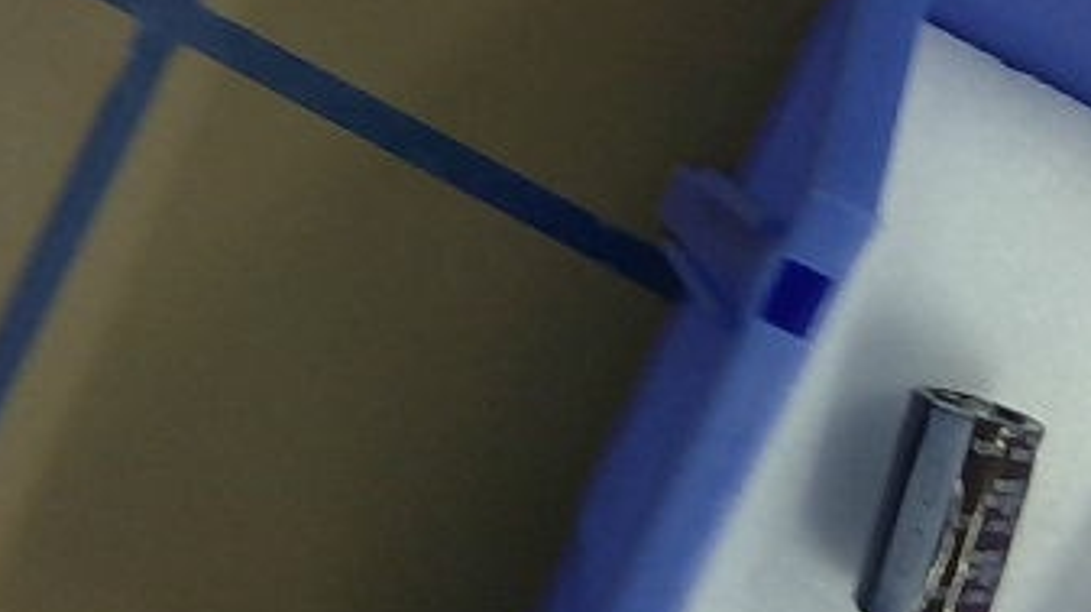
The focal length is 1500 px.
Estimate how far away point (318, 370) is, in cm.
34.2
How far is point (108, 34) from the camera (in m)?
0.324
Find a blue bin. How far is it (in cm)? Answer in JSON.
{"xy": [645, 594], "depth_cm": 24.6}
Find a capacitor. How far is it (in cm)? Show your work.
Location: (953, 516)
Edges: (886, 501), (1011, 537)
Span in pixels = sqrt((1011 - 886)^2 + (537 - 501)^2) = 130 px
Actual span: about 2.9 cm
Distance from the camera = focal length * actual span / span in pixels = 1500 * 2.9 / 130 = 33.5 cm
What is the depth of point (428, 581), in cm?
35.5
